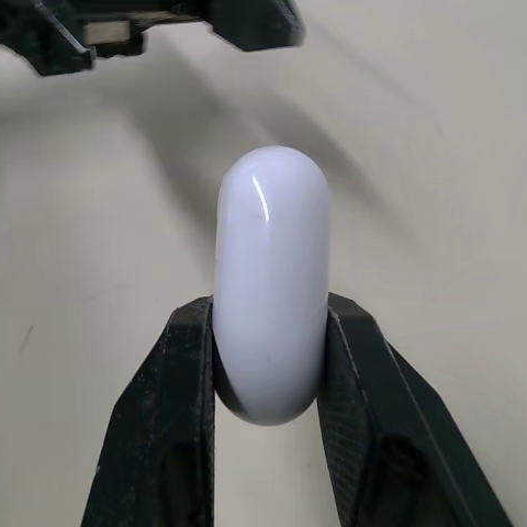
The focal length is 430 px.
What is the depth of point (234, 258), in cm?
7.5
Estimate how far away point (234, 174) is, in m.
0.079
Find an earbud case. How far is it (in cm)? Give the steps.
Pixel: (272, 276)
Opposite edges: (215, 283), (328, 287)
Apparent size = √((328 - 215)² + (287 - 283)²) = 113 px
Real size ≈ 2.0 cm
Depth = focal length · real size / apparent size = 430 · 2.0 / 113 = 7.6 cm
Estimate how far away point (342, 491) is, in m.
0.068
